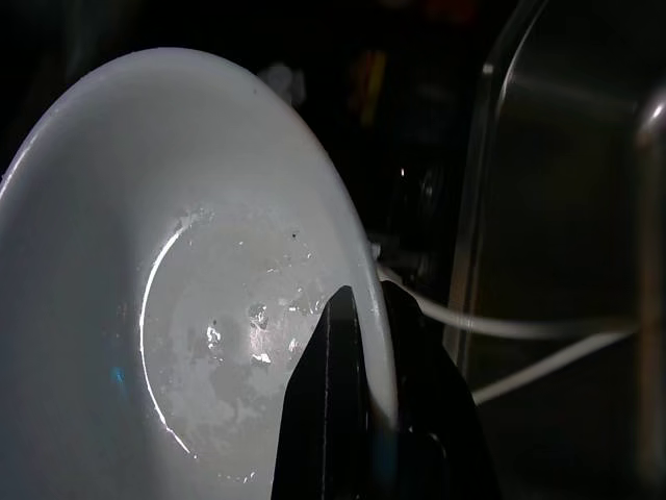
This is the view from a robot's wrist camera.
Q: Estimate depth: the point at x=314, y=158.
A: 78 mm
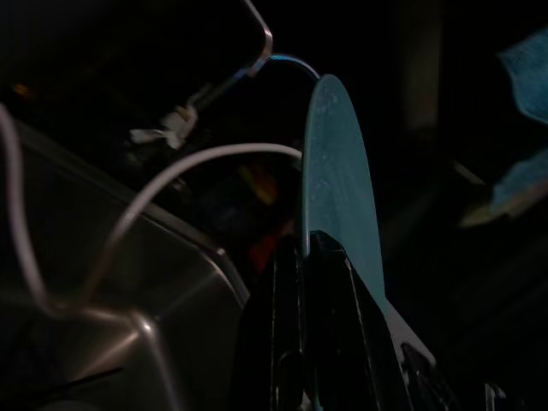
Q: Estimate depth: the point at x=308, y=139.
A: 117 mm
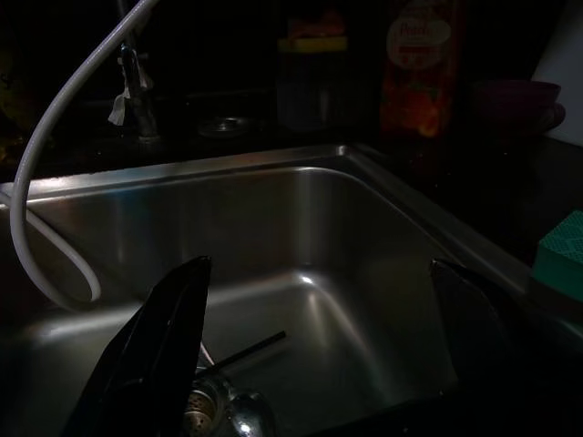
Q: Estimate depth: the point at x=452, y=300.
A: 99 mm
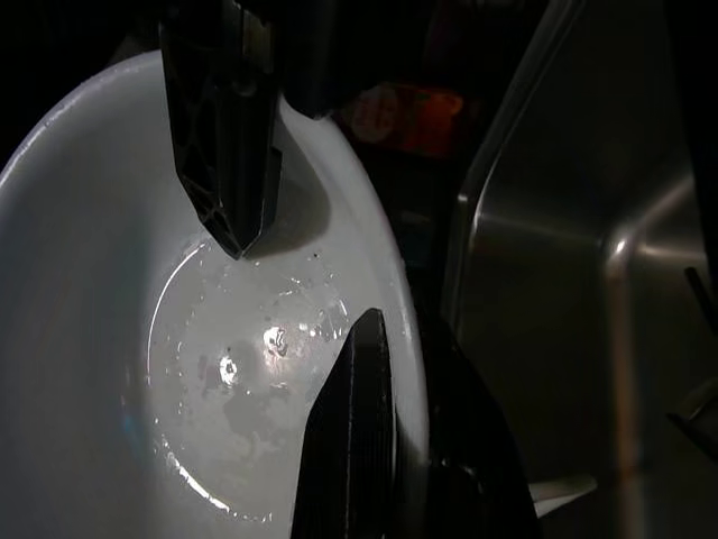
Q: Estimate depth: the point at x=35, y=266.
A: 134 mm
